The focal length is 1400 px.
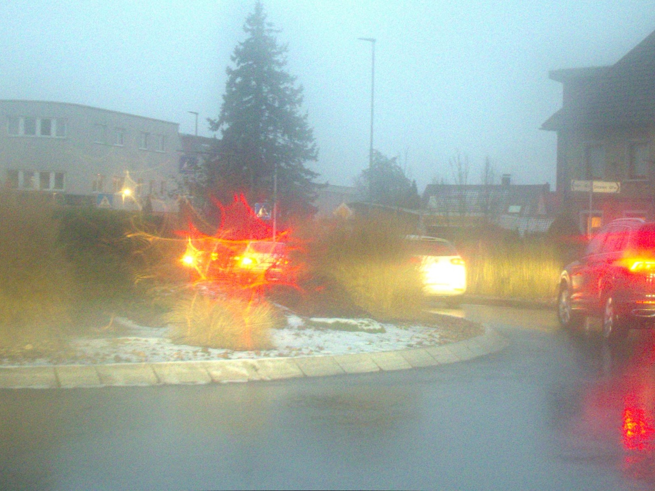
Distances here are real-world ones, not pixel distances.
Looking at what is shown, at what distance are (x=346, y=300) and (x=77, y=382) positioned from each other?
5301 mm

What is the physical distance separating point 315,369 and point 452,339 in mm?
3098

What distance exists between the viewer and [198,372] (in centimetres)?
1214

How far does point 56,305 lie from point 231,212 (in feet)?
35.5

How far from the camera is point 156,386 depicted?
38.6ft

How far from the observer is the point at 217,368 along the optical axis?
1227 cm

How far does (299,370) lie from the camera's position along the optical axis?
12722mm

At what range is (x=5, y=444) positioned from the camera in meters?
12.4

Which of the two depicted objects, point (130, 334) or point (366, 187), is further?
point (366, 187)

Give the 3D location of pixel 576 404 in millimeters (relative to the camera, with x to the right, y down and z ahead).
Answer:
(5773, 3663, 32625)

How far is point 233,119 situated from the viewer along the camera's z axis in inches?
3102

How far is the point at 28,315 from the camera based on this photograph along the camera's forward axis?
12428 mm

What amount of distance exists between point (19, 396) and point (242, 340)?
261cm

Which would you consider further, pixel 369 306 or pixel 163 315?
pixel 369 306

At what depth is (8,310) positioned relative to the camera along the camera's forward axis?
40.6 feet

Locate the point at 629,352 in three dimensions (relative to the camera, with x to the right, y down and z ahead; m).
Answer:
(3.81, 1.34, 17.77)

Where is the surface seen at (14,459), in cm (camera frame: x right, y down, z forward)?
(-278, 189, 1241)

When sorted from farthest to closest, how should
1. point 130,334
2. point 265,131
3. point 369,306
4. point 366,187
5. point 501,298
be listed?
point 265,131, point 366,187, point 501,298, point 369,306, point 130,334

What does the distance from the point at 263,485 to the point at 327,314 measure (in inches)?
323

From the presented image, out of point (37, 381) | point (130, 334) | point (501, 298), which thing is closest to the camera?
point (37, 381)

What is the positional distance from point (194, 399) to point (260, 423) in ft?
4.55

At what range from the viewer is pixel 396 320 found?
18000mm

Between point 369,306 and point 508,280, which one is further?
point 508,280
